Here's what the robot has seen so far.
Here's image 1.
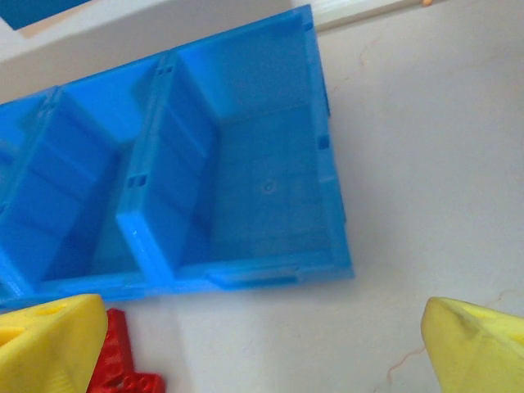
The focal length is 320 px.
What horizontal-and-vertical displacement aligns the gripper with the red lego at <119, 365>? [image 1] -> Pointing the fingers straight at the red lego at <119, 365> calls for a shift of 126 millimetres left and 186 millimetres down.
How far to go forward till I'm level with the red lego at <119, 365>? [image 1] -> Projected onto the approach axis, the distance from the fingertips to the red lego at <119, 365> comes to 113 millimetres.
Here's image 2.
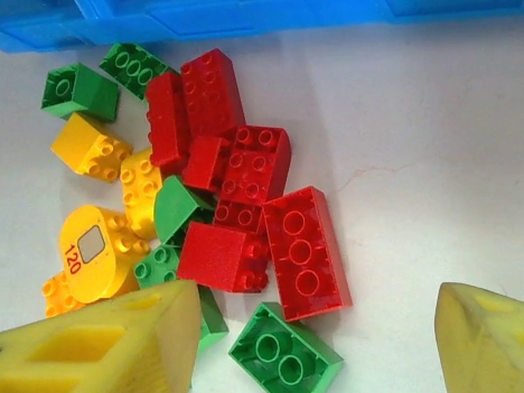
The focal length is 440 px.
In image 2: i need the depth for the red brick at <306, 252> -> The distance between the lens and the red brick at <306, 252> is 232 millimetres.
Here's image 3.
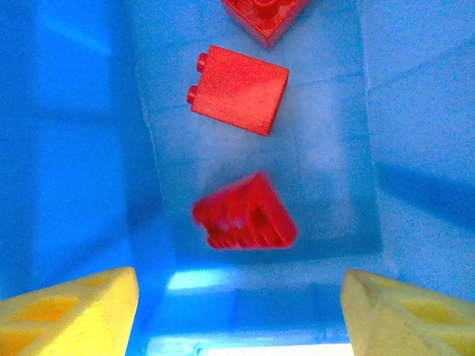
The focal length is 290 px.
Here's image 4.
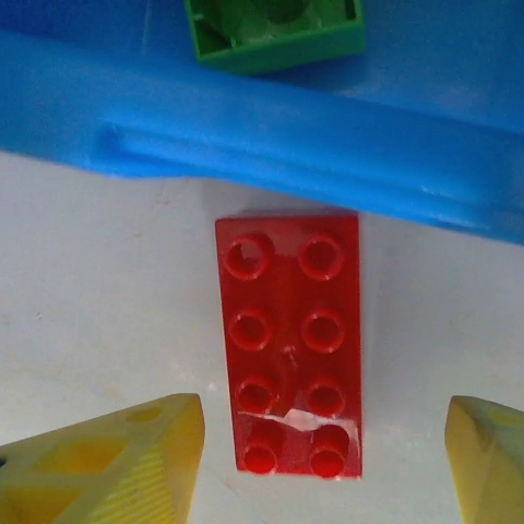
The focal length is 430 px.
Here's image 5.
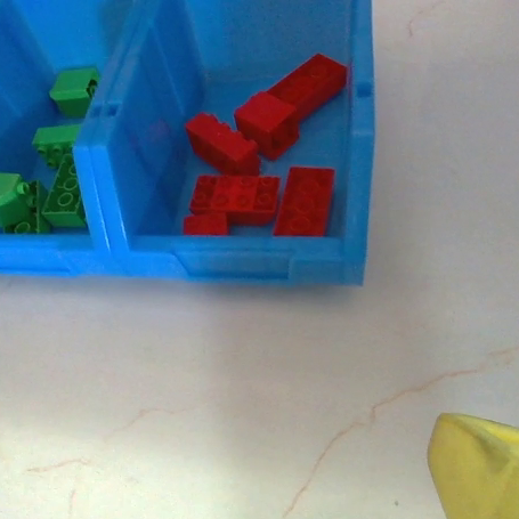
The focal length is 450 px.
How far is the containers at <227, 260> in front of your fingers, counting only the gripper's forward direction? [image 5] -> The forward distance from the fingertips along the tool axis to the containers at <227, 260> is 179 millimetres.
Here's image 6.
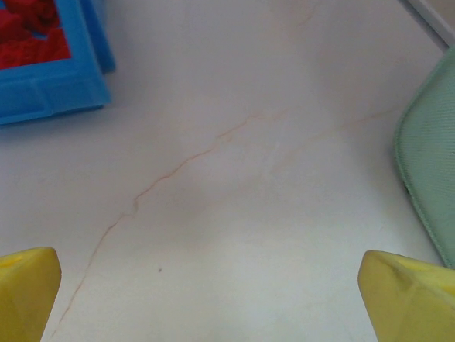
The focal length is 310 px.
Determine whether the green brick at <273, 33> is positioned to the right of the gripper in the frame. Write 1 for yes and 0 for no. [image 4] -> 0
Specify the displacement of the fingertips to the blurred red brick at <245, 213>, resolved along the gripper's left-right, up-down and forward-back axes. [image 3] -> Getting the fingertips onto the blurred red brick at <245, 213> requires moving 2 millimetres right, 1 millimetre up and 38 millimetres forward.
